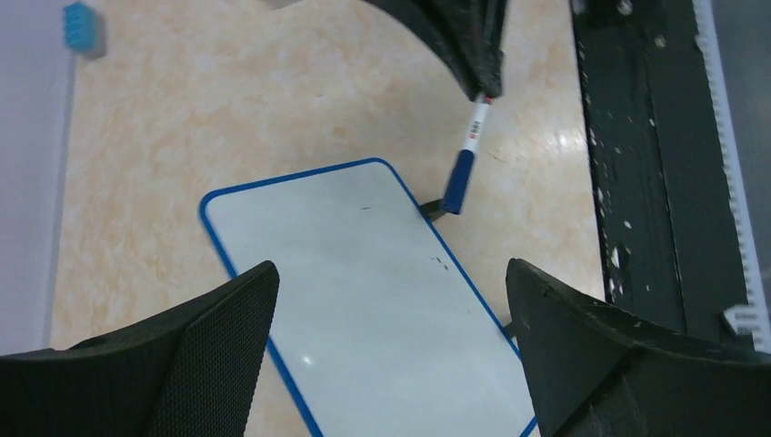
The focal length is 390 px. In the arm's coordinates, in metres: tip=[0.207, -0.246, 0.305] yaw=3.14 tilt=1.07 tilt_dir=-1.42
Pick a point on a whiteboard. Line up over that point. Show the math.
Whiteboard: at (395, 355)
Going straight down, the gripper lands at: (459, 282)
Error right in the picture: about -0.044 m
Error up in the picture: about -0.058 m
Picture right, in the arm's axes = (cos(yaw), sin(yaw)) = (cos(3.14), sin(3.14)) = (-1.000, 0.002)
Picture up, in the arm's axes = (-sin(yaw), cos(yaw)) = (-0.002, -1.000)
Move = error right * picture right + error up * picture up = -0.044 * (-1.000, 0.002) + (-0.058) * (-0.002, -1.000) = (0.044, 0.058) m
New position = tip + move = (0.207, -0.246) + (0.044, 0.058) = (0.251, -0.188) m
Length of the move = sqrt(0.044^2 + 0.058^2) = 0.073 m
Already lined up (within 0.02 m)? 0.073 >= 0.02, so no
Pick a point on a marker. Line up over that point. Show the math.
Marker: at (464, 161)
Going straight down, the gripper lands at: (459, 282)
Error right in the picture: about 0.023 m
Error up in the picture: about 0.064 m
Picture right, in the arm's axes = (cos(yaw), sin(yaw)) = (cos(3.14), sin(3.14)) = (-1.000, 0.002)
Picture up, in the arm's axes = (-sin(yaw), cos(yaw)) = (-0.002, -1.000)
Move = error right * picture right + error up * picture up = 0.023 * (-1.000, 0.002) + 0.064 * (-0.002, -1.000) = (-0.023, -0.064) m
New position = tip + move = (0.207, -0.246) + (-0.023, -0.064) = (0.184, -0.310) m
Length of the move = sqrt((-0.023)^2 + (-0.064)^2) = 0.068 m
Already lined up (within 0.02 m)? 0.068 >= 0.02, so no
